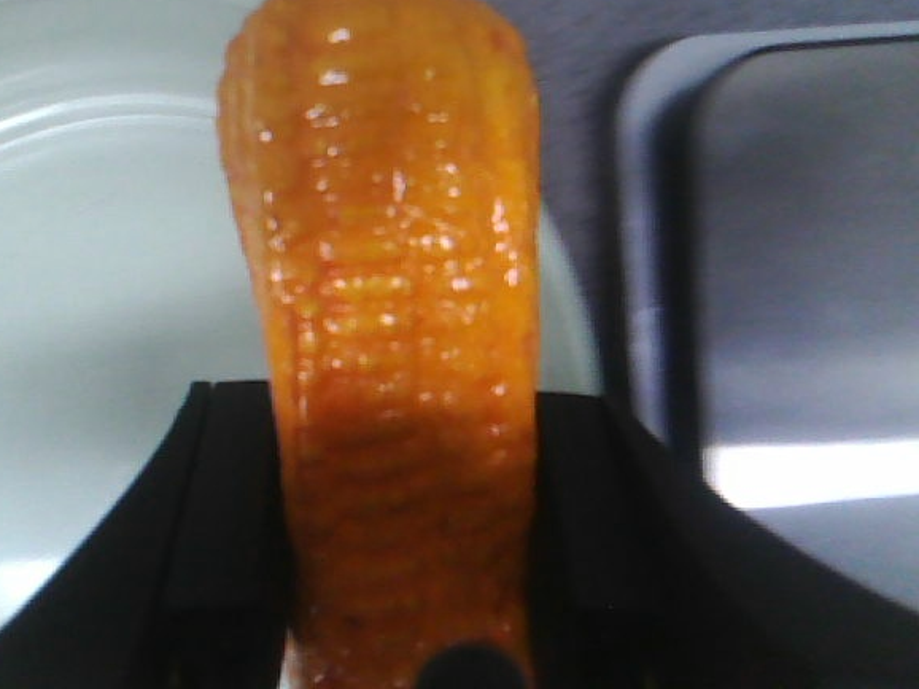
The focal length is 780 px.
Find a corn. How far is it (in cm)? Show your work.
Position in the image: (380, 101)
Endpoints: (265, 330), (536, 294)
Size in pixels = √((536 − 265)² + (330 − 294)²) = 273 px
Real size ≈ 3.4 cm
Depth = focal length × real size ÷ size in pixels = 780 × 3.4 ÷ 273 = 9.7 cm
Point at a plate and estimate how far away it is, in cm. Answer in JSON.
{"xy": [77, 282], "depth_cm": 17.7}
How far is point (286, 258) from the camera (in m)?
0.09
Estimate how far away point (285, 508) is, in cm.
9.5
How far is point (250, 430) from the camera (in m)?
0.10
